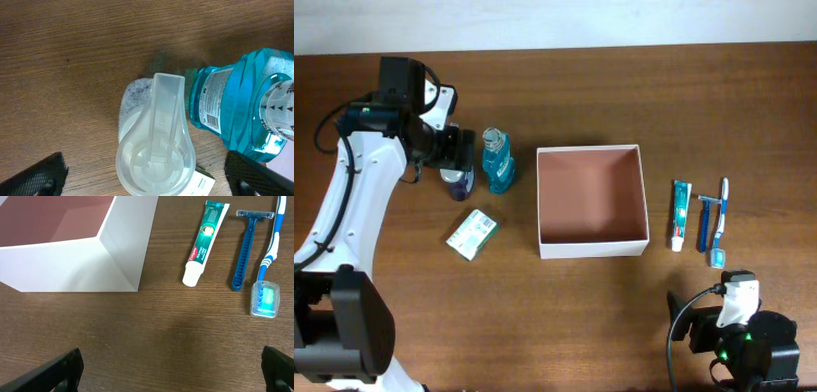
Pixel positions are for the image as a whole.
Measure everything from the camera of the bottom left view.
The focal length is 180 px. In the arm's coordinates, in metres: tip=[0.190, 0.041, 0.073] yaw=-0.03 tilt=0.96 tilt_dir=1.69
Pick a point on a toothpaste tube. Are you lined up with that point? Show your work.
Toothpaste tube: pixel (205, 241)
Where the gripper would land, going straight down: (186, 374)
Offset right in the picture ≈ 0.031 m
Offset up in the picture ≈ 0.144 m
Picture right, in the arm's axes = (cos(yaw), sin(yaw)) = (cos(-0.03), sin(-0.03)) = (1.000, -0.030)
Picture up, in the arm's axes = (-sin(yaw), cos(yaw)) = (0.030, 1.000)
Move = offset right × picture right + offset up × picture up = 0.031 × (1.000, -0.030) + 0.144 × (0.030, 1.000) = (0.035, 0.143) m
New position = tip + move = (0.190, 0.041) + (0.035, 0.143) = (0.225, 0.184) m
Distance to move = √(0.035² + 0.143²) = 0.147 m
Lined up (within 0.02 m)? 0.147 ≥ 0.02, so no
